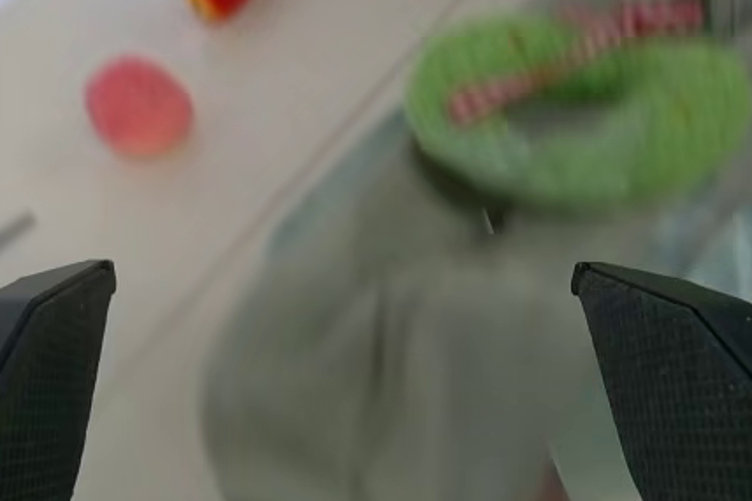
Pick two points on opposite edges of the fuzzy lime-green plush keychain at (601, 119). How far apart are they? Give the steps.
Physical size ~ 8.5 cm
Endpoints: (409, 93), (741, 138)
Size in the image = sqrt((741 - 409)**2 + (138 - 93)**2) = 335 px
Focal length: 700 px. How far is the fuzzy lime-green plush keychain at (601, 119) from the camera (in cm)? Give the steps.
Distance from the camera = focal length * physical size / size in the image = 700 * 8.5 / 335 = 17.8 cm
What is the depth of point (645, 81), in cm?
18.5
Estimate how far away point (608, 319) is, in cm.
9.4
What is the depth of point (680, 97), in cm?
17.8
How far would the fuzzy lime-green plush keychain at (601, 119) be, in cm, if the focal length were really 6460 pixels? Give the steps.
Distance from the camera = focal length * physical size / size in the image = 6460 * 8.5 / 335 = 163.9 cm
